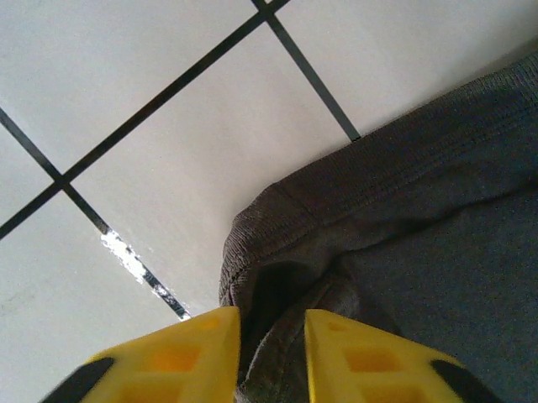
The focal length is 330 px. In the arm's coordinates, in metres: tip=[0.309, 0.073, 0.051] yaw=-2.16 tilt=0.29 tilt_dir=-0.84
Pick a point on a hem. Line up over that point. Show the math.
Hem: pixel (253, 243)
Where the gripper would land: (266, 288)
Error right in the picture: about -0.004 m
Error up in the picture: about 0.017 m
Picture right, in the arm's axes = (cos(yaw), sin(yaw)) = (cos(-2.16), sin(-2.16)) = (-0.556, -0.831)
Picture up, in the arm's axes = (-sin(yaw), cos(yaw)) = (0.831, -0.556)
Move = error right * picture right + error up * picture up = -0.004 * (-0.556, -0.831) + 0.017 * (0.831, -0.556) = (0.016, -0.006) m
Target = tip + move = (0.309, 0.073) + (0.016, -0.006) = (0.325, 0.067) m
Length of the move = sqrt(0.016^2 + (-0.006)^2) = 0.017 m
Already lined up (within 0.02 m)? 0.017 < 0.02, so yes
